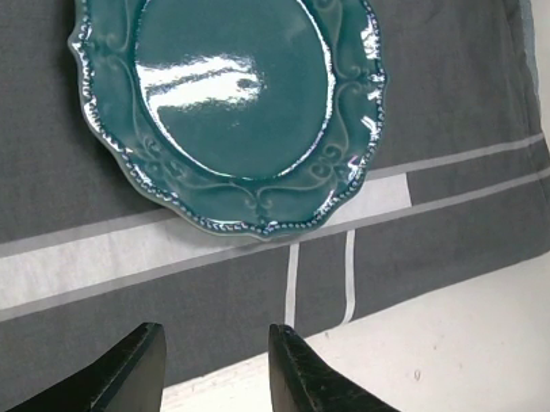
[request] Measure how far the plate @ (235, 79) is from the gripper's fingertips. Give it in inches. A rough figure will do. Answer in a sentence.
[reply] The gap between the jaw tips and the plate is about 9 inches.
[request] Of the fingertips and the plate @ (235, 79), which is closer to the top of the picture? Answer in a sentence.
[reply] The plate @ (235, 79) is closer to the top edge than the fingertips.
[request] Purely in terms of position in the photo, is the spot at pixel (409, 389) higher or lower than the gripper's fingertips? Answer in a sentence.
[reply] The spot at pixel (409, 389) is lower in the photo.
